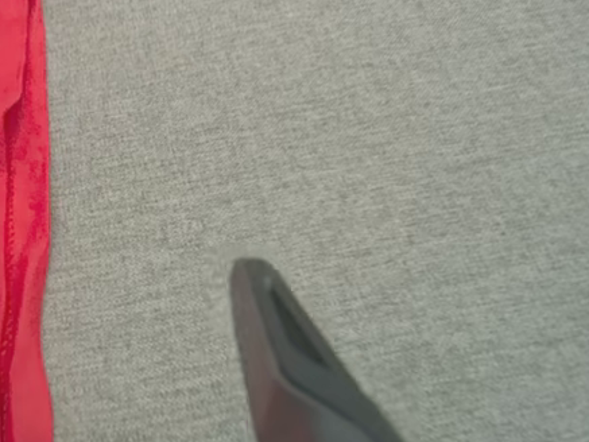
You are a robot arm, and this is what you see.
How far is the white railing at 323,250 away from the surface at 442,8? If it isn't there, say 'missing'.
missing
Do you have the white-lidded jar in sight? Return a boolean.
False
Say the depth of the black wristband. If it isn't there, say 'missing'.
missing
red hem visible? Return a boolean.
True
Tell me the distance between the surface at 151,70 and the surface at 562,59.
About 118 millimetres.
